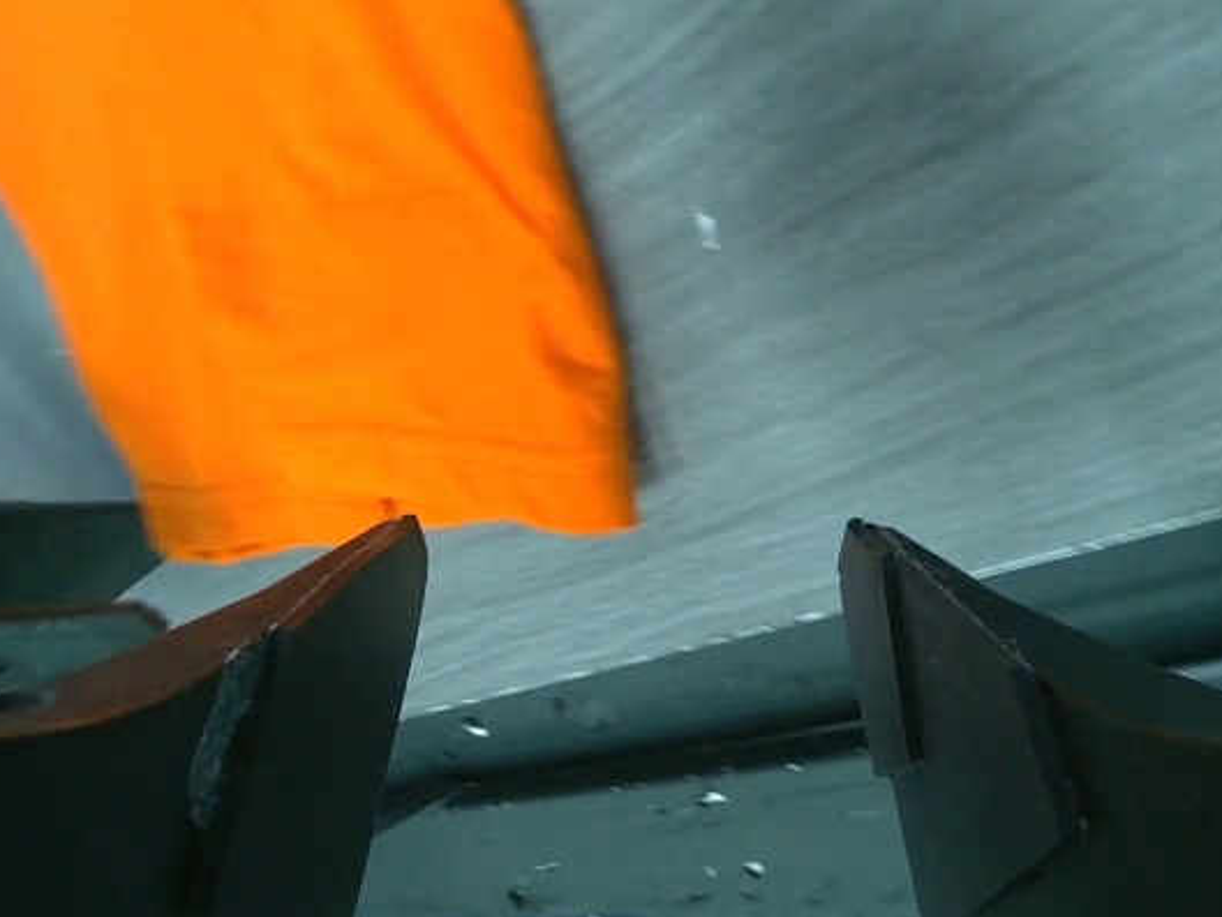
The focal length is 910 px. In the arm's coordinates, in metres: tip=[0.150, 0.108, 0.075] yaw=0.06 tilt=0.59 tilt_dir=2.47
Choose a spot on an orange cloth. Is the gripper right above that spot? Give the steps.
Orange cloth: pixel (248, 107)
Going straight down, the gripper lands at: (769, 396)
Error right in the image: about -0.125 m
Error up in the image: about 0.056 m
Image right, in the arm's axes = (cos(yaw), sin(yaw)) = (cos(0.06), sin(0.06)) = (0.998, 0.060)
Image up, in the arm's axes = (-sin(yaw), cos(yaw)) = (-0.060, 0.998)
Move = error right * image right + error up * image up = -0.125 * (0.998, 0.060) + 0.056 * (-0.060, 0.998) = (-0.128, 0.048) m
Target = tip + move = (0.150, 0.108) + (-0.128, 0.048) = (0.022, 0.156) m
Distance to move = sqrt((-0.128)^2 + 0.048^2) = 0.137 m
Lined up (within 0.02 m)? 0.137 >= 0.02, so no
